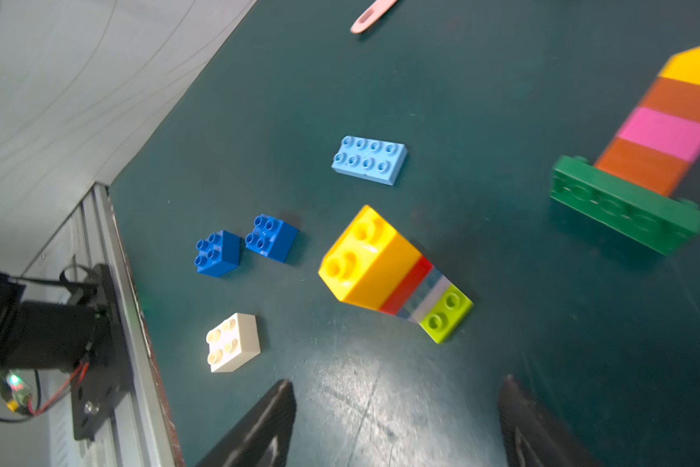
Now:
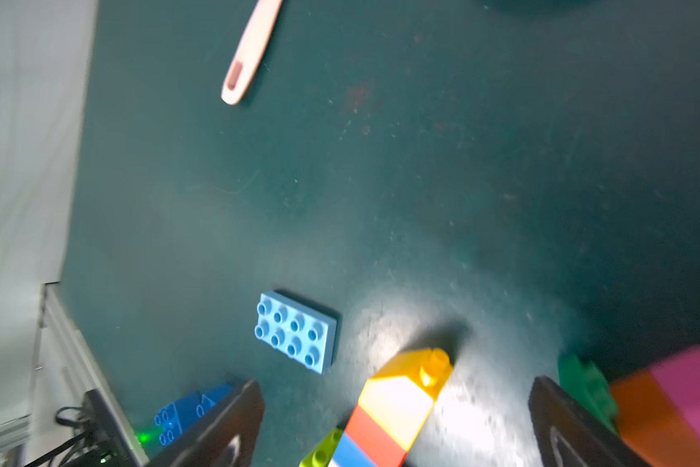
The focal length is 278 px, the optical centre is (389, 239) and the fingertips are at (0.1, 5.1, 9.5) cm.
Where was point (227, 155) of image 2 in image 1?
[341, 64]
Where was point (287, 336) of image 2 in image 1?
[362, 158]
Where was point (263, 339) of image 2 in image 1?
[338, 167]
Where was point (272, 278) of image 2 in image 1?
[355, 132]
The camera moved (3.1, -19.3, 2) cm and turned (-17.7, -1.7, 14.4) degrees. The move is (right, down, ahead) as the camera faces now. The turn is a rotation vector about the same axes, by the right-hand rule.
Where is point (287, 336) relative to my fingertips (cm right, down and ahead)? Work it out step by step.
Match in image 1: (362, 158)
Lens distortion: small
With the camera's turn undone = (362, 158) rotated by (17.7, 1.7, -14.4) degrees = (333, 64)
Parallax in y = 64 - 336 = -272 px
Pixels from centre = 64 - 239 = -175 px
Depth = (focal length · move down - pixels from centre · move ahead) / parallax = (278 · (-19.3) - (-175) · 2) / (-272) = (-5365.4 - (-350)) / (-272) = -5015.4 / (-272) = 18.4 cm
Right of the camera ≈ -6.8 cm
Down from the camera ≈ 6.0 cm
Offset = (right, down, depth) - fingertips = (-6.8, 6.0, 18.4) - (0.1, 5.1, 9.5) = (-6.9, 0.9, 8.9) cm
Would closing now pinch that exact spot? no
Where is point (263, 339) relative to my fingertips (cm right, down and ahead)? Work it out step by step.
Match in image 1: (338, 167)
Lens distortion: small
With the camera's turn undone = (338, 167) rotated by (17.7, 1.7, -14.4) degrees = (310, 83)
Parallax in y = 83 - 339 = -256 px
Pixels from centre = 83 - 239 = -156 px
Depth = (focal length · move down - pixels from centre · move ahead) / parallax = (278 · (-19.3) - (-156) · 2) / (-256) = (-5365.4 - (-312)) / (-256) = -5053.4 / (-256) = 19.7 cm
Right of the camera ≈ -9.0 cm
Down from the camera ≈ 6.7 cm
Offset = (right, down, depth) - fingertips = (-9.0, 6.7, 19.7) - (0.1, 5.1, 9.5) = (-9.1, 1.6, 10.2) cm
Would closing now pinch that exact spot? no
